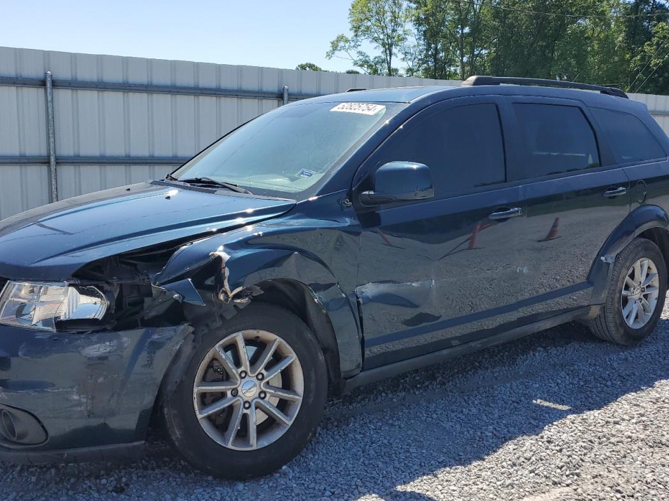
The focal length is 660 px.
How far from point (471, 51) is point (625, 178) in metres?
51.9

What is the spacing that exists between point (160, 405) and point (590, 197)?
3.23 meters

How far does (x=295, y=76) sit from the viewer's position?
1105 centimetres

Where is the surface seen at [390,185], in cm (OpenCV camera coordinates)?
(28, -32, 331)

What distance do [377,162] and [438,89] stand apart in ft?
2.74

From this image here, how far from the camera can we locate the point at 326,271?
10.5 ft

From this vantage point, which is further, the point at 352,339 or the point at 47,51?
the point at 47,51

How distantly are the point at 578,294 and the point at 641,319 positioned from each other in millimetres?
914

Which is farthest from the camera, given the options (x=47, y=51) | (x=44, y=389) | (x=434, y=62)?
(x=434, y=62)

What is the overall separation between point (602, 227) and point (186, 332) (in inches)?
126

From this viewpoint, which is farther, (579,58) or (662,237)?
(579,58)

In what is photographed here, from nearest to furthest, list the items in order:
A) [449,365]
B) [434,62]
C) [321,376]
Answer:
1. [321,376]
2. [449,365]
3. [434,62]

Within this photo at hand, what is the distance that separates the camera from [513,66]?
48.5 m

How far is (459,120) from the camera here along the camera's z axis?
157 inches

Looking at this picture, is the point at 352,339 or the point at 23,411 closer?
the point at 23,411

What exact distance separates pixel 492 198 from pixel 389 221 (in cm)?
84

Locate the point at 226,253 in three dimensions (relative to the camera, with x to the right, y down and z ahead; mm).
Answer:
(-467, 12, 2825)

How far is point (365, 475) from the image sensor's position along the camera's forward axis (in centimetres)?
313

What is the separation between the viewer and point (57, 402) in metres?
2.63

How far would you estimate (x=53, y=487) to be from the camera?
295cm

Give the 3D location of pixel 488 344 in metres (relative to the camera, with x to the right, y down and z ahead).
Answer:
(0.96, 0.59, 4.13)

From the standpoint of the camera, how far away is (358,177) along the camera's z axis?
3421 millimetres

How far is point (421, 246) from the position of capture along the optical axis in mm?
3582
